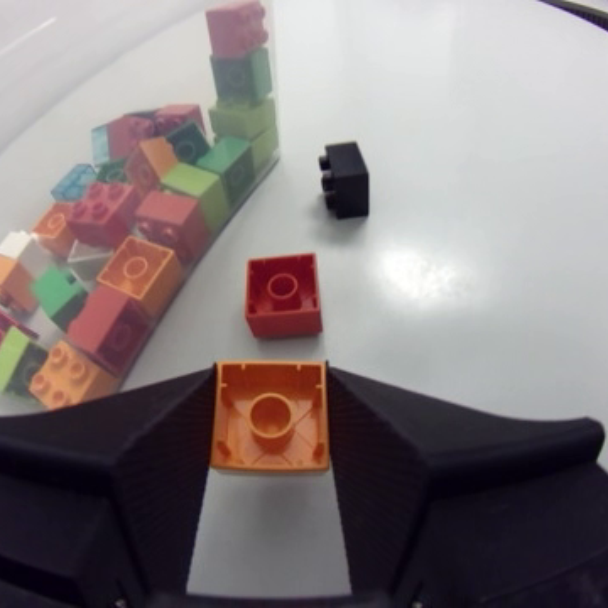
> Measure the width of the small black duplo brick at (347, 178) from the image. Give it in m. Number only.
0.025
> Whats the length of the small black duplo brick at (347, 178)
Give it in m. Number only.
0.043
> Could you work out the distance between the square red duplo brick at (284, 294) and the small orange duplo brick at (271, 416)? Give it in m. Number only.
0.081
